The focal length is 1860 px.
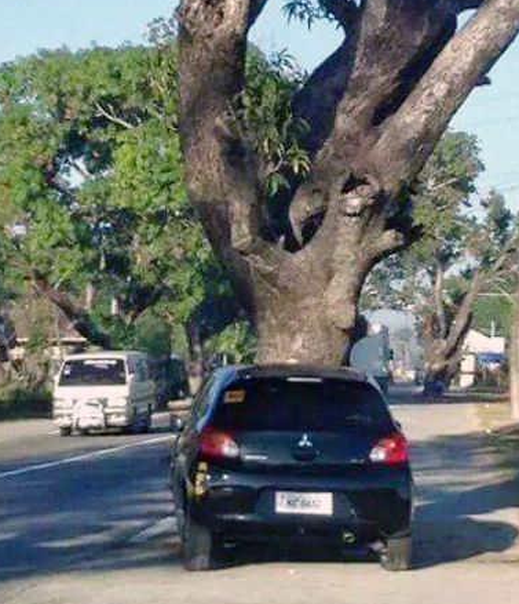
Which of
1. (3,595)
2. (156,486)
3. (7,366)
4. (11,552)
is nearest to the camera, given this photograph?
(3,595)

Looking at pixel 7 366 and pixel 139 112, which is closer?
pixel 139 112

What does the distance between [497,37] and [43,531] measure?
6640 millimetres

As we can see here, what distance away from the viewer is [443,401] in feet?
236

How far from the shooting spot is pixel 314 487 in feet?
48.0

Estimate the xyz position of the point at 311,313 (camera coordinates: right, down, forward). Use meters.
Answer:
(0.49, 0.11, 17.46)

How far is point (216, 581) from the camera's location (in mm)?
14464

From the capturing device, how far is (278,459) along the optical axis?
14.7 m

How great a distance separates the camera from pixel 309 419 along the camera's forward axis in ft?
49.1

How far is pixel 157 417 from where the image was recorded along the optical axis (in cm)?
5559

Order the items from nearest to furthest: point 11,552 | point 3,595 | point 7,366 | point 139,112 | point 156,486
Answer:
1. point 3,595
2. point 11,552
3. point 156,486
4. point 139,112
5. point 7,366

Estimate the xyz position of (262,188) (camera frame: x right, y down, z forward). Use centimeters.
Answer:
(3, -104, 1702)

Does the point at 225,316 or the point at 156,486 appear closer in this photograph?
the point at 156,486

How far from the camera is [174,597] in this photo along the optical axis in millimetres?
13555

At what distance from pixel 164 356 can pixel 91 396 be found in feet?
90.0

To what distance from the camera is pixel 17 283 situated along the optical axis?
198 ft

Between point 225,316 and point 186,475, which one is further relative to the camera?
point 225,316

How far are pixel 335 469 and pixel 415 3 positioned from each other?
514cm

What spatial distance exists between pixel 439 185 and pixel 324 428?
56541 millimetres

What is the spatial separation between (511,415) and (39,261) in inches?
652

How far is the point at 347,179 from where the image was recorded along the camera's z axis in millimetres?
17214

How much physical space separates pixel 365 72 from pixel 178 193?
1527 inches

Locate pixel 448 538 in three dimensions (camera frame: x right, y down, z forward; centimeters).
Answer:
(181, 226, 1785)
